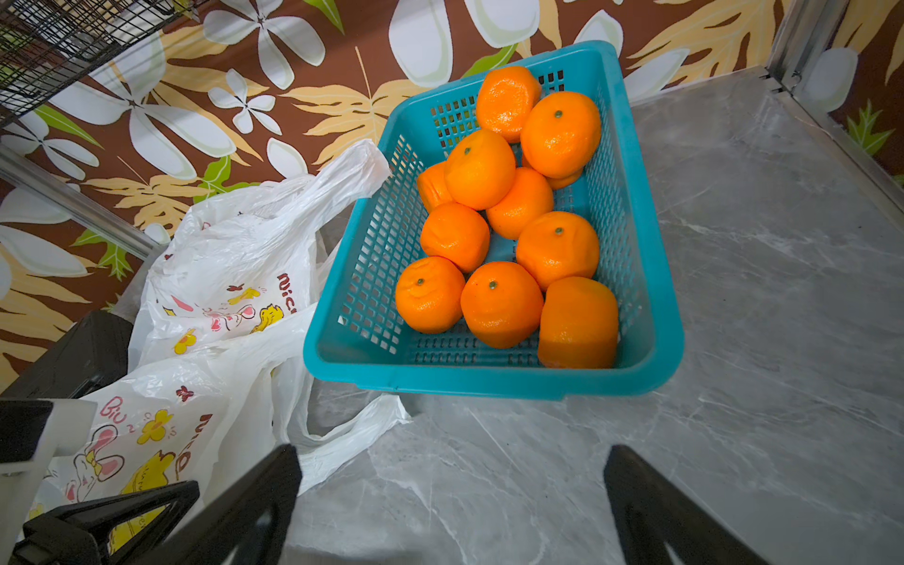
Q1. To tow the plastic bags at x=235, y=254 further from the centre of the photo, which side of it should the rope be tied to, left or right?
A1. left

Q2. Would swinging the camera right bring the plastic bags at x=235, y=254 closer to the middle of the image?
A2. no

